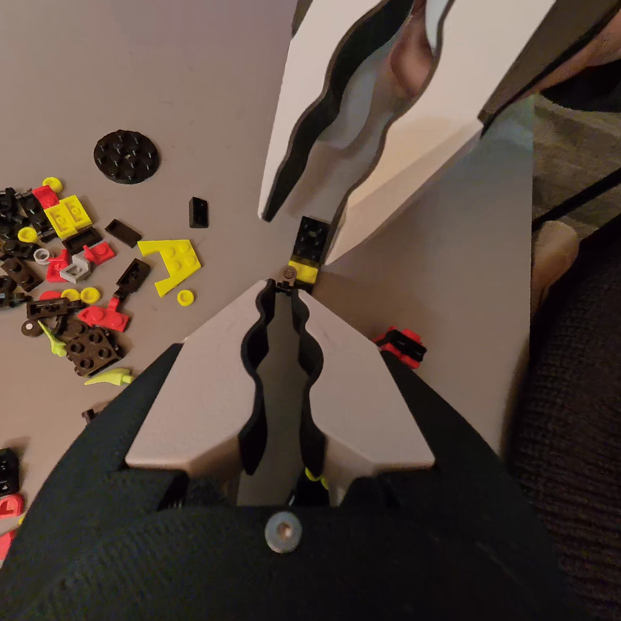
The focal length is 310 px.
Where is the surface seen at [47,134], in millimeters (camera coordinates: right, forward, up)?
(-141, 161, 94)

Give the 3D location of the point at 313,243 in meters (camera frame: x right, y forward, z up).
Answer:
(0.001, 0.168, 0.035)

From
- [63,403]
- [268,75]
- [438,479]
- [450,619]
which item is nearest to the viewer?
[450,619]

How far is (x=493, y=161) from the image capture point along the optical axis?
231 mm

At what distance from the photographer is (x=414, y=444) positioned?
0.07 m

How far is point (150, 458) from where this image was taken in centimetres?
6.2

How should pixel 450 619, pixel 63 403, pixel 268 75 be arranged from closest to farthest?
pixel 450 619
pixel 63 403
pixel 268 75

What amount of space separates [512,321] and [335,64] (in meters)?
0.17

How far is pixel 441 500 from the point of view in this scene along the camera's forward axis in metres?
0.06

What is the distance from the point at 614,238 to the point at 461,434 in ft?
0.82

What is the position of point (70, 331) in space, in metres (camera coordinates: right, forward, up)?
(-0.110, 0.135, -0.010)

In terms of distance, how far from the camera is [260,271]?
0.17 meters

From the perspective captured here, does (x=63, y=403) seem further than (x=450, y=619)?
Yes

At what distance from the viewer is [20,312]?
135 mm

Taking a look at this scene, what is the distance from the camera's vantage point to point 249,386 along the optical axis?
0.08m

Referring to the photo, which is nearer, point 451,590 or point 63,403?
point 451,590

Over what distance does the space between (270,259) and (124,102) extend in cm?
12.5

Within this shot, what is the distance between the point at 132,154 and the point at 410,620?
209mm

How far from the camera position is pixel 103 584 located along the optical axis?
4.1cm

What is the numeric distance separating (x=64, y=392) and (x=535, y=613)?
165mm

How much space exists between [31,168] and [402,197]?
0.18 metres

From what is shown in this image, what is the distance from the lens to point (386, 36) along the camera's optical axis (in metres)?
0.12
